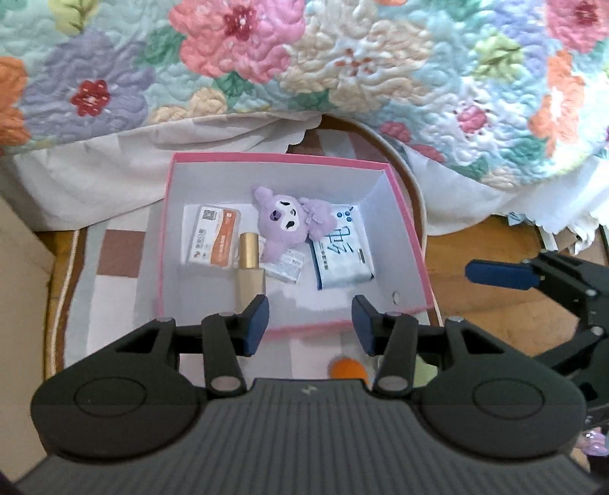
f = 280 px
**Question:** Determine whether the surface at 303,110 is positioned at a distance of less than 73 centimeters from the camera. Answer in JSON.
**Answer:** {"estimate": true}

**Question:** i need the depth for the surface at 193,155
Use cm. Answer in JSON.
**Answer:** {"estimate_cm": 29.6}

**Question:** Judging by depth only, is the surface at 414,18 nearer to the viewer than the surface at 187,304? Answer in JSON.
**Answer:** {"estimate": true}

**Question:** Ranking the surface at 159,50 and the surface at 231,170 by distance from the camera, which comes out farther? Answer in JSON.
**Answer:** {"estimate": "surface at 231,170"}

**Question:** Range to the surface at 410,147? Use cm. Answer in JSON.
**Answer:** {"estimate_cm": 35.6}

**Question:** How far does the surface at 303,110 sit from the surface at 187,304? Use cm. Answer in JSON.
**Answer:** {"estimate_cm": 28.1}

